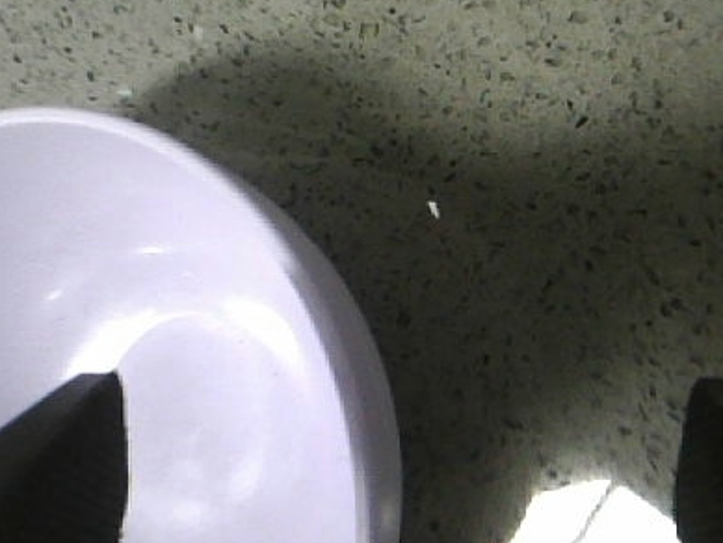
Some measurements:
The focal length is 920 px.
Between the point at x=30, y=350 and the point at x=539, y=114, the one closer to the camera is the point at x=539, y=114.
Between the point at x=355, y=348 and the point at x=147, y=84, the one closer to the camera is the point at x=355, y=348.
Along the camera's viewing axis, the point at x=515, y=337 is 7 inches out.
